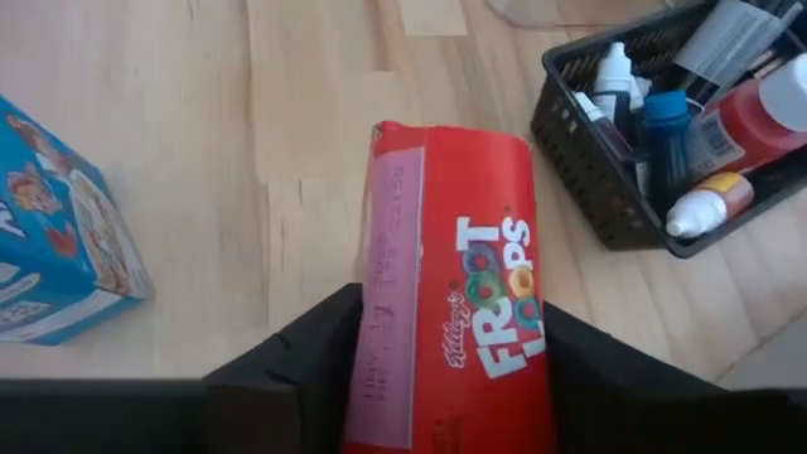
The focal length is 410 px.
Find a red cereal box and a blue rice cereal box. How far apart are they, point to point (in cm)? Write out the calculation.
Red cereal box: at (449, 384), depth ≈ 6.8 cm
Blue rice cereal box: at (73, 278), depth ≈ 12.9 cm
Offset in the image plane ≈ 11.3 cm
Depth offset = 12.9 − 6.8 = 6.1 cm
Straight-line distance = √(offset in the image plane² + depth offset²) = √(11.3² + 6.1²) = 12.8 cm
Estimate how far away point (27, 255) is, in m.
0.112
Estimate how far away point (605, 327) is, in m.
0.212
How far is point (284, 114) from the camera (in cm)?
22.2
